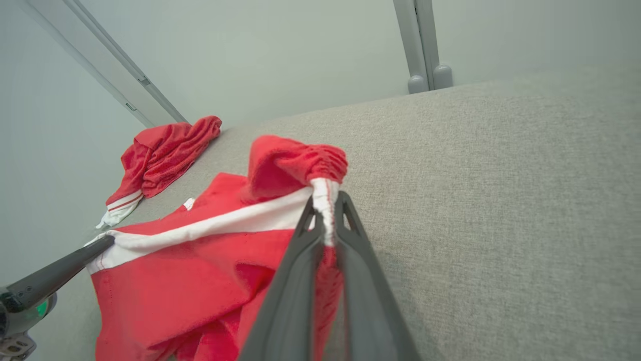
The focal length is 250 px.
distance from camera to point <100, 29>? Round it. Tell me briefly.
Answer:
I'd say 0.79 meters.
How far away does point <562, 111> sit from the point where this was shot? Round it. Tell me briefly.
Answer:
About 0.19 meters.
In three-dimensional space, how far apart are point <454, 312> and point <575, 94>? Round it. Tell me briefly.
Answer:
approx 0.22 meters
